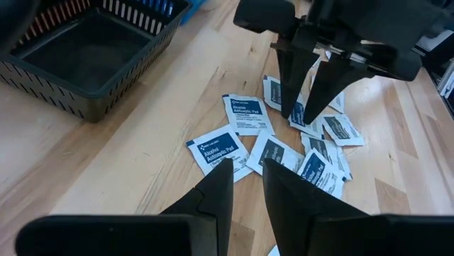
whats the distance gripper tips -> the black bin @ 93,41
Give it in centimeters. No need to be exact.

Looks like 21 centimeters.

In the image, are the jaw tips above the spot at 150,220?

Yes.

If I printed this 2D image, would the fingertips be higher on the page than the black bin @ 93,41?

No.

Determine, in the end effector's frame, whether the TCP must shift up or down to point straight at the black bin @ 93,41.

Move up.

